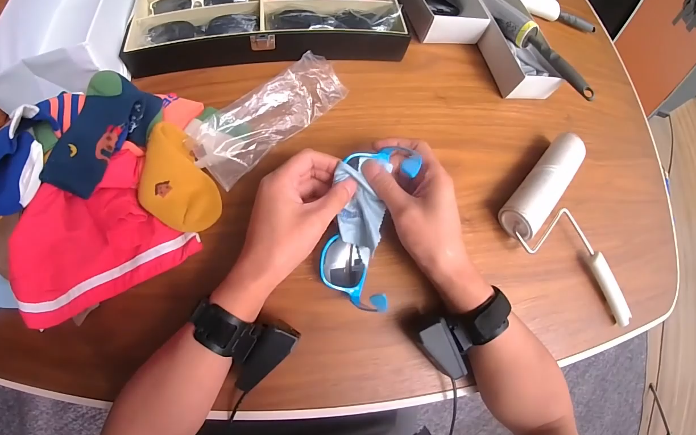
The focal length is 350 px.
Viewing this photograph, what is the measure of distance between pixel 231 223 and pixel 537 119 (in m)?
0.421

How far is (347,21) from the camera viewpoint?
0.376 meters

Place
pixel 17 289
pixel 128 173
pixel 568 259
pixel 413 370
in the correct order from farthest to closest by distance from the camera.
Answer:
pixel 568 259, pixel 413 370, pixel 128 173, pixel 17 289

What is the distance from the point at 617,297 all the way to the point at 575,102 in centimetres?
30.2

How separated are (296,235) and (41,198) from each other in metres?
0.229

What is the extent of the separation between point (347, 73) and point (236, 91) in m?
0.136

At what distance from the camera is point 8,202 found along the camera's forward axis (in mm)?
196

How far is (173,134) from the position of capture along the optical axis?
0.295 meters

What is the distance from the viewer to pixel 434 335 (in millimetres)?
298

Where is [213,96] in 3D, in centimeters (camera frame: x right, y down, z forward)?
(-16.1, -15.0, 39.0)

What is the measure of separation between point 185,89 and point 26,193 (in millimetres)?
236

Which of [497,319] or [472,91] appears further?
[472,91]

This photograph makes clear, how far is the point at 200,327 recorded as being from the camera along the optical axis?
0.250m

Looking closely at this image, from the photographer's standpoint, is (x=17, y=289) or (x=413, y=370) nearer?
(x=17, y=289)

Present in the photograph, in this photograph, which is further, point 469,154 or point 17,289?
point 469,154

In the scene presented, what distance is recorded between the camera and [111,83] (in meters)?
0.257

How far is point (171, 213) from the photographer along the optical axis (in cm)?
30.5

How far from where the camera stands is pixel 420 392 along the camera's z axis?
0.323 metres

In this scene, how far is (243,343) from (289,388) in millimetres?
74

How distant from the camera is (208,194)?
32.5 cm

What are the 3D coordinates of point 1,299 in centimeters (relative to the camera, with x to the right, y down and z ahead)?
(-41.4, 9.9, 25.8)

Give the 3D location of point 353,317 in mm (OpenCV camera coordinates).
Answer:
(6, 97, 331)

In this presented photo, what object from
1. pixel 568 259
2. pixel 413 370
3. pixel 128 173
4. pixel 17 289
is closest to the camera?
pixel 17 289
